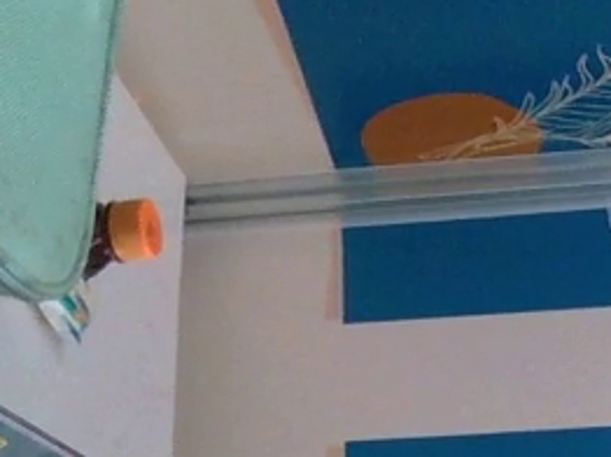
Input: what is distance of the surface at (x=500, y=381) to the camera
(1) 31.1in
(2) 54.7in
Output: 1
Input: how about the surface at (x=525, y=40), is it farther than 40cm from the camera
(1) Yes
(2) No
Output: 1
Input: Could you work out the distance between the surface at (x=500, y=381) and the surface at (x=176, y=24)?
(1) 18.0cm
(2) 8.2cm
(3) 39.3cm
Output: 3
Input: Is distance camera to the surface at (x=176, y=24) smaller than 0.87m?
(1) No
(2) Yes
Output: 2
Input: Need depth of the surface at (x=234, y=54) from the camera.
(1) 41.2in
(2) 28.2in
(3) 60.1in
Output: 2
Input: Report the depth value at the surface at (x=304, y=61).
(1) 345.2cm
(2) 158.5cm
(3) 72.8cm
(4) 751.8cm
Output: 3
